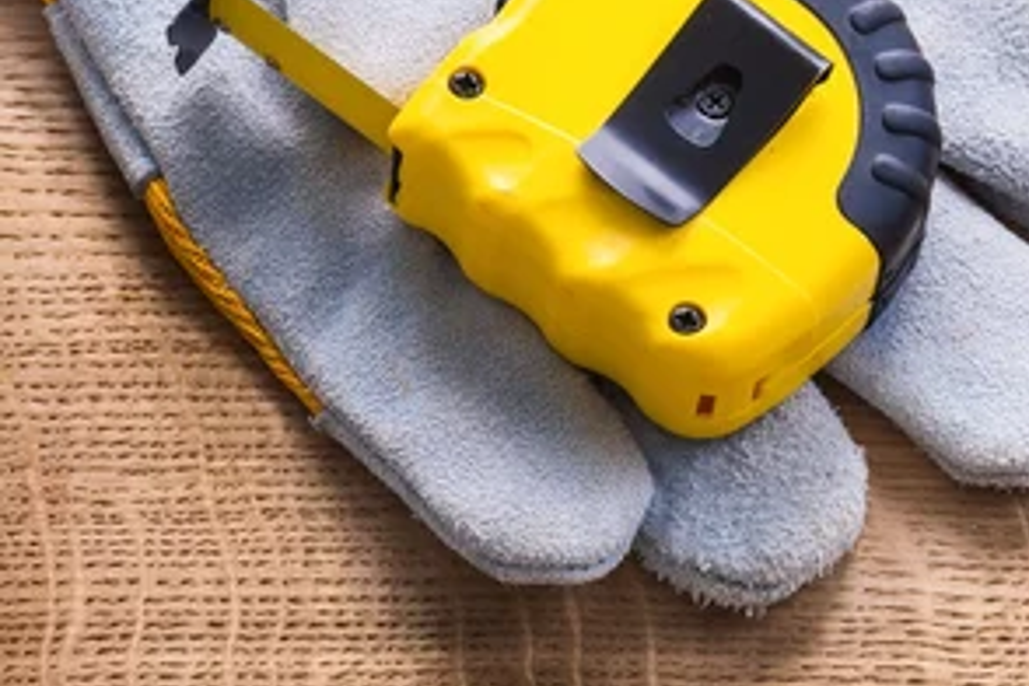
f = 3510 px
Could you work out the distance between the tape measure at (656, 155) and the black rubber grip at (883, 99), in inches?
1.3 inches
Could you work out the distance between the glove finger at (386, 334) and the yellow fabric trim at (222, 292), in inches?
1.1 inches
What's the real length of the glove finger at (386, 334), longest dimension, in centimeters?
11.2 centimeters
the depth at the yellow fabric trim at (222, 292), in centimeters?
51.1 centimeters
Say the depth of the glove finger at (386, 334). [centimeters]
50.3 centimeters
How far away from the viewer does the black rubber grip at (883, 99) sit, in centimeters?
49.5 centimeters
